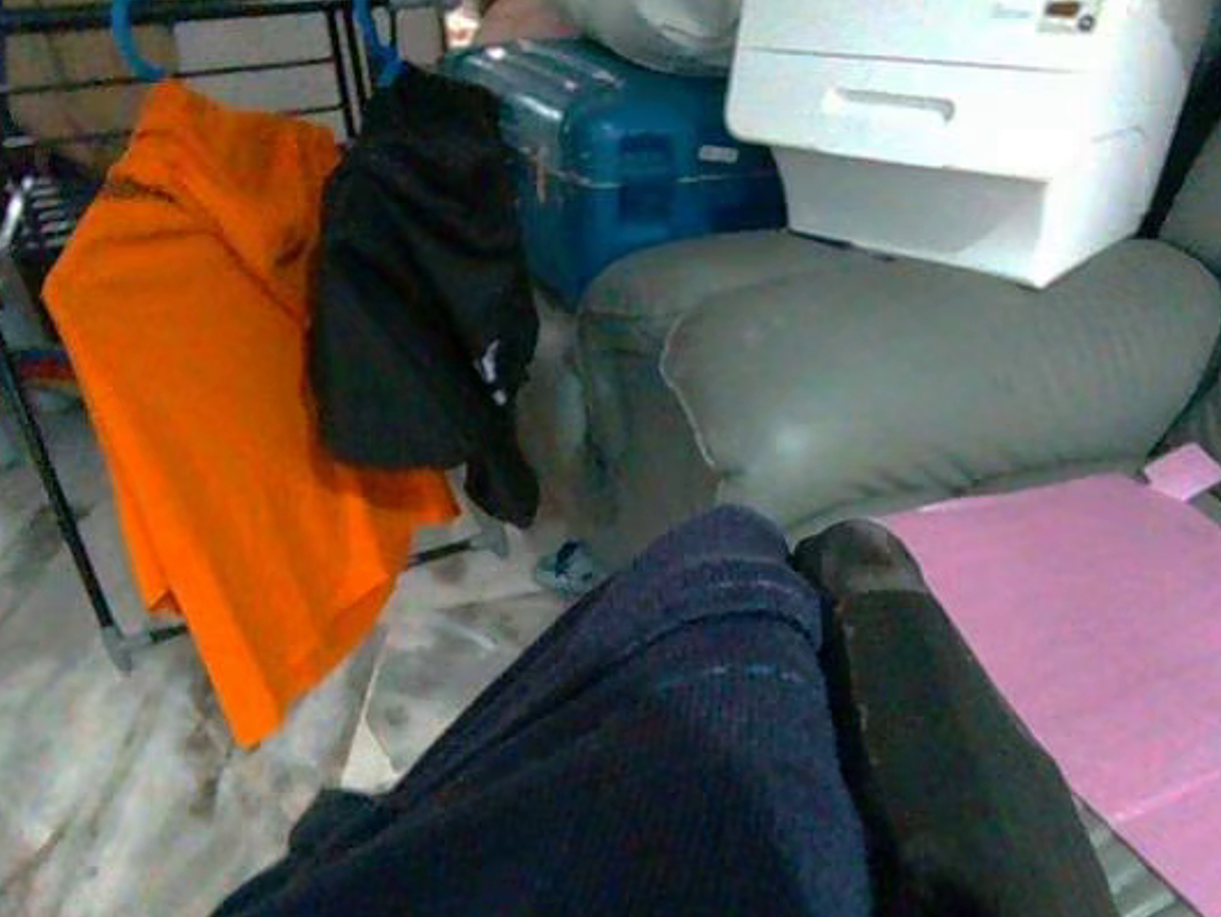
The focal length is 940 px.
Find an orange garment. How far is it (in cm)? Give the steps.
Pixel: (275, 544)
Opposite edges: (149, 98), (335, 663)
Size in the image = √((335 − 149)² + (663 − 98)²) = 595 px
Real size ≈ 49.9 cm
Depth = focal length × real size ÷ size in the image = 940 × 49.9 ÷ 595 = 78.8 cm
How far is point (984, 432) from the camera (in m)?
0.823
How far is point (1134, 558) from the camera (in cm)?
76.5
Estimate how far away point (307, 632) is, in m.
0.863
